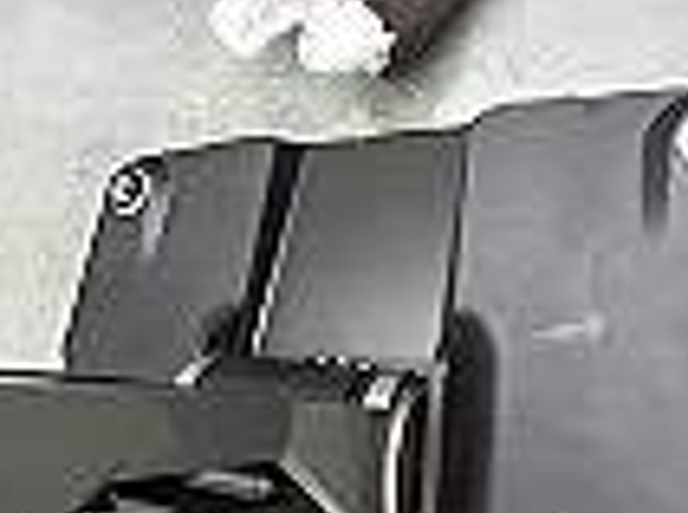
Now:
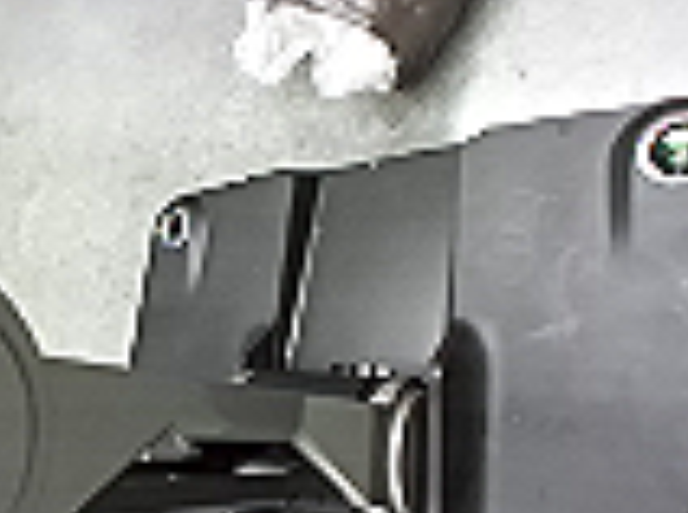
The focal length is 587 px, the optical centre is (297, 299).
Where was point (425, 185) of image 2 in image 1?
[421, 166]
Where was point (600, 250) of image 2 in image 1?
[630, 242]
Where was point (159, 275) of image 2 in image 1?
[108, 243]
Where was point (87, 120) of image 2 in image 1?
[38, 82]
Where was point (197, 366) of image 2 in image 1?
[145, 350]
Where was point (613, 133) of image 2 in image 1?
[652, 113]
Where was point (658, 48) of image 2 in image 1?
[662, 58]
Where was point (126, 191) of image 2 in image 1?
[74, 162]
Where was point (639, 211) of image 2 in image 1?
[677, 201]
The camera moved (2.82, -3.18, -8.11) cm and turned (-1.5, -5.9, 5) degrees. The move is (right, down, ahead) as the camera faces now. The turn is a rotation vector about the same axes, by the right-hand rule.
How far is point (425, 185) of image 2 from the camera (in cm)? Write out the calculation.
Match in image 1: (421, 166)
Lens distortion: small
Without the rotation = (421, 166) rotated by (1.5, 5.9, -5) degrees = (473, 133)
Shift in y = 133 - 185 = -52 px
Pixels from centre = 133 - 299 = -166 px
Depth = (focal length · move down - pixels from centre · move ahead) / shift = (587 · (-3.18) - (-166) · (-8.11)) / (-52) = (-1866.66 - 1346.26) / (-52) = -3212.92 / (-52) = 61.8 cm
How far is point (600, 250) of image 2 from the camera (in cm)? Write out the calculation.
Match in image 1: (630, 242)
Lens distortion: small
Without the rotation = (630, 242) rotated by (1.5, 5.9, -5) degrees = (709, 188)
Shift in x = 709 - 600 = 109 px
Pixels from centre = 709 - 297 = 412 px
Depth = (focal length · move right - pixels from centre · move ahead) / shift = (587 · 2.82 - 412 · (-8.11)) / 109 = (1655.34 - (-3341.32)) / 109 = 4996.66 / 109 = 45.8 cm
